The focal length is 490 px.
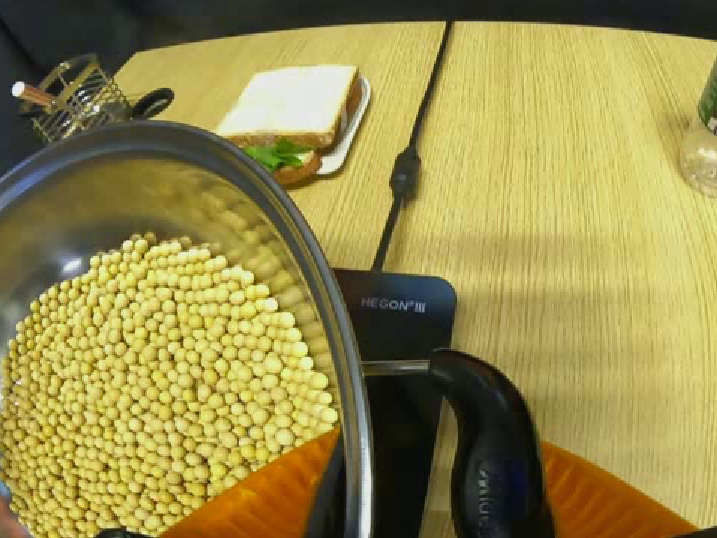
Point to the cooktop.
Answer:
(395, 310)

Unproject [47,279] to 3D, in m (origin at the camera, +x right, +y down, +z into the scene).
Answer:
(-0.176, 0.011, 0.228)

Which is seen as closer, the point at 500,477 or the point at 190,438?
the point at 500,477

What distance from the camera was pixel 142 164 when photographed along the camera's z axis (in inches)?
7.23

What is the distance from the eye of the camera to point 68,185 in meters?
0.198

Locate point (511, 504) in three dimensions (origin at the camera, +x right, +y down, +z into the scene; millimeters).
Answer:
(33, 63, 94)

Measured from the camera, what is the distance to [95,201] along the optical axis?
0.209 m

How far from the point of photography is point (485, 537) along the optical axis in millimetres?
92

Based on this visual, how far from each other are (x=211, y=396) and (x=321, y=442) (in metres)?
0.072

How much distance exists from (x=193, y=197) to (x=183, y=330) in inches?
2.62

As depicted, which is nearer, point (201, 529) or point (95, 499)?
point (201, 529)

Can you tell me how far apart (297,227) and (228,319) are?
0.290 feet

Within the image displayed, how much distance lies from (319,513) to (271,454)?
7.7 cm

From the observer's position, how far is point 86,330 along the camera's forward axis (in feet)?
0.709

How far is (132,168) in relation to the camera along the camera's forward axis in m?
0.189

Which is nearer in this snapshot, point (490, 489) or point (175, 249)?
point (490, 489)

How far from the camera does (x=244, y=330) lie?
19.6cm

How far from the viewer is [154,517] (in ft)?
0.530
